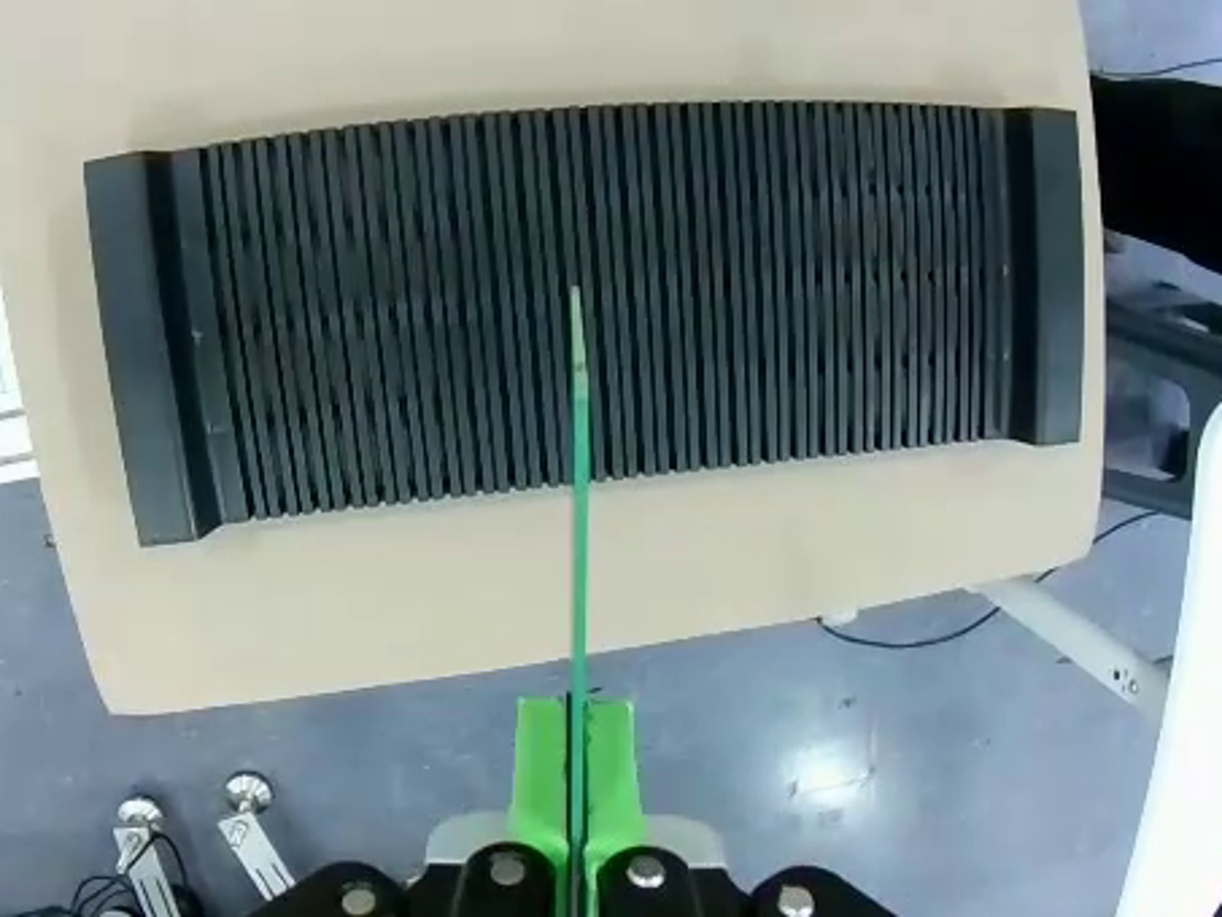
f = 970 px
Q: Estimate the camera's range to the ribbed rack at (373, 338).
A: 43.3 cm, roughly.
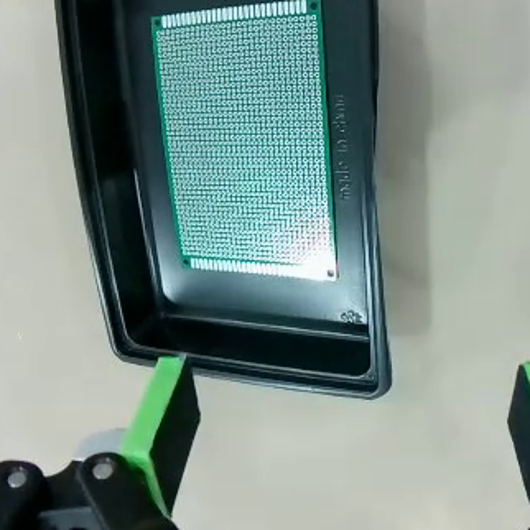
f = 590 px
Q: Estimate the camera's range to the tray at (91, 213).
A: 24.9 cm, roughly.
